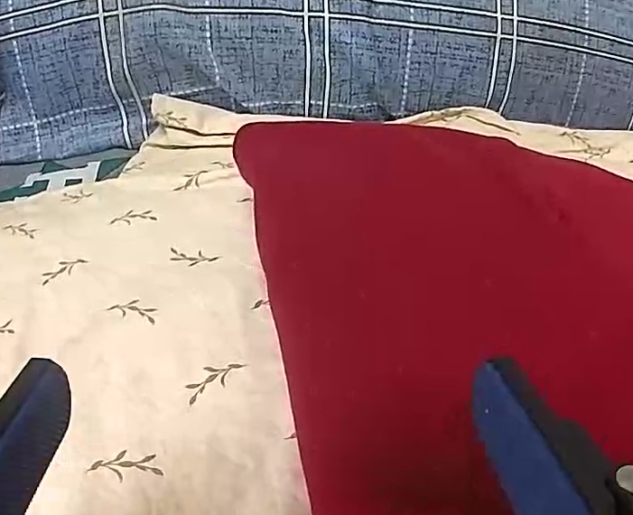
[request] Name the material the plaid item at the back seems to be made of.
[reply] Woven fabric, possibly cotton
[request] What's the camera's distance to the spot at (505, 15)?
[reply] roughly 0.381m
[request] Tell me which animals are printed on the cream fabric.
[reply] The cream fabric is printed with small leafy sprigs, not animals.
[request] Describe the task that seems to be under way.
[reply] The gripper seems to be handling or folding cloth items laid out on a soft surface.
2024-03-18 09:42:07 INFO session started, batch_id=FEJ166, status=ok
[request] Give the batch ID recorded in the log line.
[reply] The batch ID recorded is FEJ166.
